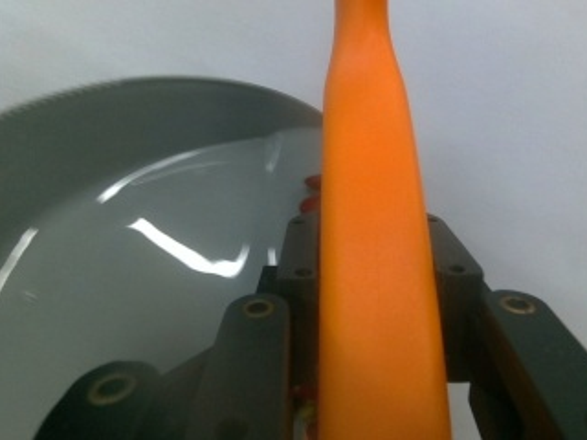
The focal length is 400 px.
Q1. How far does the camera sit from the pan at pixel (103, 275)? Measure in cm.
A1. Estimated at 14.5 centimetres.

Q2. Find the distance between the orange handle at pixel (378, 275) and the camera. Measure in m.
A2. Close to 0.077 metres.

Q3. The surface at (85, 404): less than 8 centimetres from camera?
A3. Yes

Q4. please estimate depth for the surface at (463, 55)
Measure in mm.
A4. The surface at (463, 55) sits about 213 millimetres away.

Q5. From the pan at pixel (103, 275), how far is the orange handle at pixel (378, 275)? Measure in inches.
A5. It's about 4.2 inches.

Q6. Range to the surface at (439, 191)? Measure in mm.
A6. That's 167 millimetres.

